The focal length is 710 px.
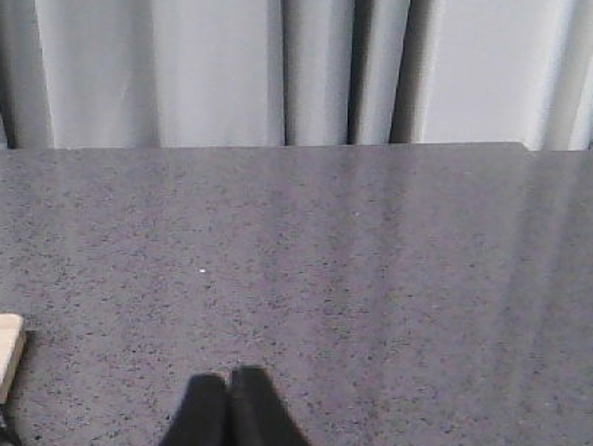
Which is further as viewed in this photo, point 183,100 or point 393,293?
point 183,100

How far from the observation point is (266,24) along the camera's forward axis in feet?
2.300

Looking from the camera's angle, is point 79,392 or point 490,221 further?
point 490,221

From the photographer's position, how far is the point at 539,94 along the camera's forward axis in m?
0.766

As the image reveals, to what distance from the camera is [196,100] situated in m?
0.745

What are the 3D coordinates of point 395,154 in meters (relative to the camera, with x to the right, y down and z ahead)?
(0.102, -0.072, 0.760)

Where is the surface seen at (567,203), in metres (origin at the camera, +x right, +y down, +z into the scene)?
(0.243, -0.017, 0.673)

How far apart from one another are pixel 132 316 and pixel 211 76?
1.058ft

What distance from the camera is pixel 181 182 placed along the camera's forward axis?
2.242 feet

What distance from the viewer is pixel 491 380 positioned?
0.456 meters

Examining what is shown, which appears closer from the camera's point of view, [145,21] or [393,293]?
[393,293]

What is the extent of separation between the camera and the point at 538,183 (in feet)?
2.322

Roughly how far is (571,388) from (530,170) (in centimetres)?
32.5

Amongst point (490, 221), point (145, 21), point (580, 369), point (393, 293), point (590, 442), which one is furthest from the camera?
point (145, 21)

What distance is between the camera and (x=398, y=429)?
41.4 centimetres

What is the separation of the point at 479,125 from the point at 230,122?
0.267 metres

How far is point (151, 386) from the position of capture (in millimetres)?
433

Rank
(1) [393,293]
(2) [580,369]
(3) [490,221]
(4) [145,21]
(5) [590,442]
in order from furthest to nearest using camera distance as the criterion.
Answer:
(4) [145,21], (3) [490,221], (1) [393,293], (2) [580,369], (5) [590,442]

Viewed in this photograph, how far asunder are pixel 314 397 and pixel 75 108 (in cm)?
43.6

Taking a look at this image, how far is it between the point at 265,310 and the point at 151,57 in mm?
343

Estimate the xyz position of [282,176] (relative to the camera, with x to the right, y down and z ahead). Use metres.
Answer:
(-0.014, -0.046, 0.705)

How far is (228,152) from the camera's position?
750 mm

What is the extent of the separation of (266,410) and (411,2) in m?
0.690
